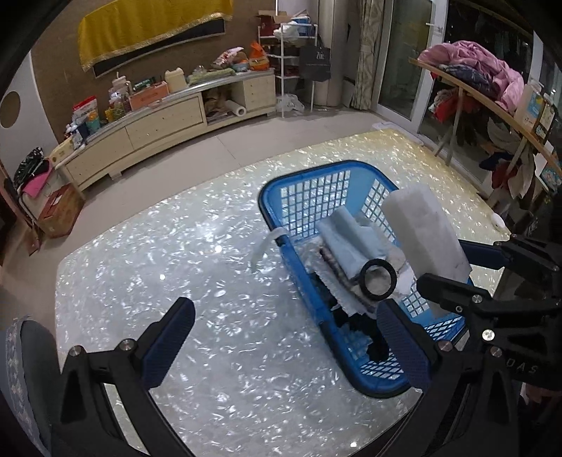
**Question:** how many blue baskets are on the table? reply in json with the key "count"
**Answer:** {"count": 1}

**Question:** Looking at this photo, would you say the folded light blue cloth located at (x=351, y=242) is nearer to the camera than the shiny pearl-patterned table located at (x=175, y=266)?
**Answer:** yes

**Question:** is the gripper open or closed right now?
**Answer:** open

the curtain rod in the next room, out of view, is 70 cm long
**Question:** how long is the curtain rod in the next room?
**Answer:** 70 cm

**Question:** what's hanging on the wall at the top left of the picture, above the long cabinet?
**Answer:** a yellow cloth

